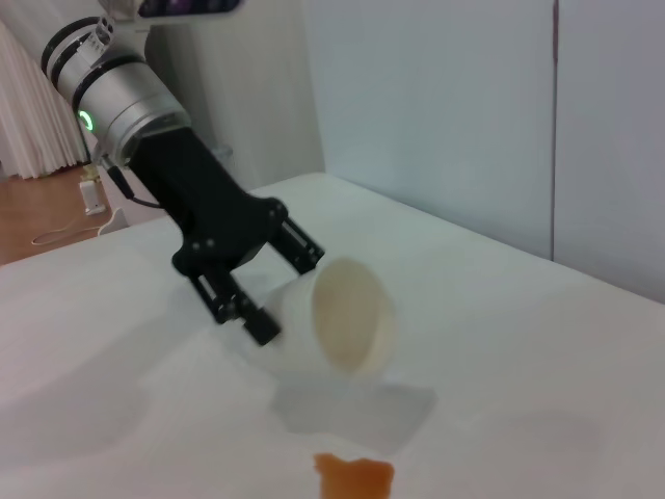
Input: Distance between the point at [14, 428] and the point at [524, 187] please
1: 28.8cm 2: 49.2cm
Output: 2
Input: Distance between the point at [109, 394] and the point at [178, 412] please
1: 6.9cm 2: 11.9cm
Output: 1
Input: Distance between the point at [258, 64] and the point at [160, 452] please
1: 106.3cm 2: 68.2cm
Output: 1
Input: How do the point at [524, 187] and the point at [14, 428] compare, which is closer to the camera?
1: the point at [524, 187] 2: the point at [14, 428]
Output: 2
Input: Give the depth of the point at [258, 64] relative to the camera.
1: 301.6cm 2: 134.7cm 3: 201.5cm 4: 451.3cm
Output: 2
